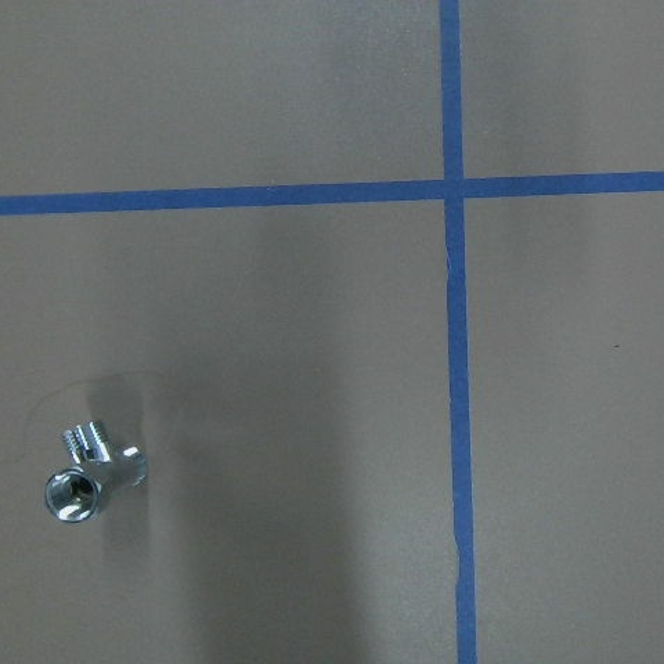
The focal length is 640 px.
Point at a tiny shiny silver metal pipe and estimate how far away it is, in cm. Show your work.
Pixel: (78, 491)
Edge pixels: (44, 500), (114, 448)
Size in pixels = √((114 − 44)² + (500 − 448)²) = 87 px
Physical size ≈ 3.8 cm
Distance from the camera = focal length × physical size / size in pixels = 640 × 3.8 / 87 = 28.0 cm
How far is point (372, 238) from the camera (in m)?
0.332
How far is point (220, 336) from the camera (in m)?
0.334
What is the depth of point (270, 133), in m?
0.331
